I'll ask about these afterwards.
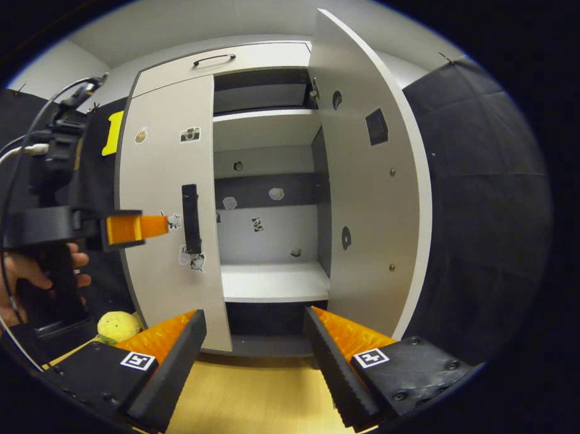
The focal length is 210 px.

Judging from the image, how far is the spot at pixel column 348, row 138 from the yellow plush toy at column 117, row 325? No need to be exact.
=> 913mm.
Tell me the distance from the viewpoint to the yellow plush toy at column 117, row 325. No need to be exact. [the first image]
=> 416mm.
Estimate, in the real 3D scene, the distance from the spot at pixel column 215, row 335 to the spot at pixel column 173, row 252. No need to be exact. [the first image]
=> 264mm.
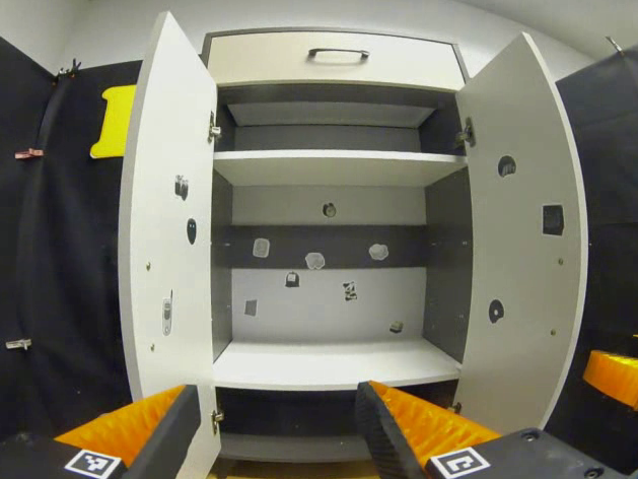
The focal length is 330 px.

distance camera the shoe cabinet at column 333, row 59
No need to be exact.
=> 541mm.
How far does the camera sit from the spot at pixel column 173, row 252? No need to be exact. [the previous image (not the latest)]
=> 372mm.
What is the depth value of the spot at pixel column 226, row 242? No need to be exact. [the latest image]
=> 742mm.
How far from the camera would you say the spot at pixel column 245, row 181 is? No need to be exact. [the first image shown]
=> 656mm.
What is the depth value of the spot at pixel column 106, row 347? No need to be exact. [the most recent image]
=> 827mm.
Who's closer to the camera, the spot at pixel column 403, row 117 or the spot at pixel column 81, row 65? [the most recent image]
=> The spot at pixel column 403, row 117.
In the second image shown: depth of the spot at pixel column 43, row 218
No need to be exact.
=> 785mm.
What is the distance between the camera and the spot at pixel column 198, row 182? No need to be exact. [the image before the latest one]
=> 366mm.
